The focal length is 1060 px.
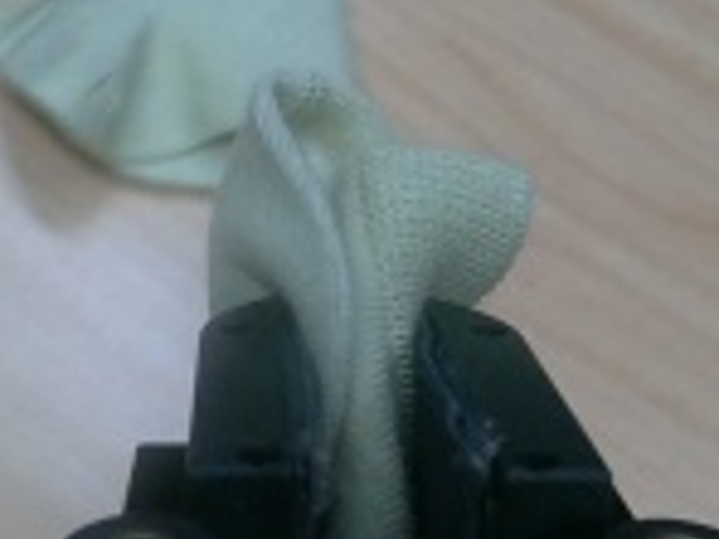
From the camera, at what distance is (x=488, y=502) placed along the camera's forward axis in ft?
0.254

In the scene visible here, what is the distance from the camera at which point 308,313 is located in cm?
10.3

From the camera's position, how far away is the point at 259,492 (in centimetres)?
7.5

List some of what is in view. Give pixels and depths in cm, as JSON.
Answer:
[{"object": "pale green cloth", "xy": [361, 220], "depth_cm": 10.4}]

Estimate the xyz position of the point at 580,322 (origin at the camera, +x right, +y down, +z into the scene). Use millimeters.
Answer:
(55, 14, 276)

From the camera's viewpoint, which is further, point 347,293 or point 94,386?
point 94,386

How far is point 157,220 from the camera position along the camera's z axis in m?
0.264

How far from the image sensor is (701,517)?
25.2 centimetres

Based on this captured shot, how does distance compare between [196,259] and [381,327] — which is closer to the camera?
[381,327]

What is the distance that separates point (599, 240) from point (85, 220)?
0.448 ft

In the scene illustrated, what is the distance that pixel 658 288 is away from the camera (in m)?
0.288

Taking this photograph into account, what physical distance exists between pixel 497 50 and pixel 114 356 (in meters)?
0.156

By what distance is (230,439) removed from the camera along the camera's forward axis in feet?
0.259

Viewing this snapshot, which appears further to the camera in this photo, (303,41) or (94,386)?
(303,41)

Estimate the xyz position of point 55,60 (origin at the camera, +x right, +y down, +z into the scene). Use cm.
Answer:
(-7.6, -5.2, 26.1)

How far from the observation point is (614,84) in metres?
0.330

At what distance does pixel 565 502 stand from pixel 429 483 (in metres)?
0.017

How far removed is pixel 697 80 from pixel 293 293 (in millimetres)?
264
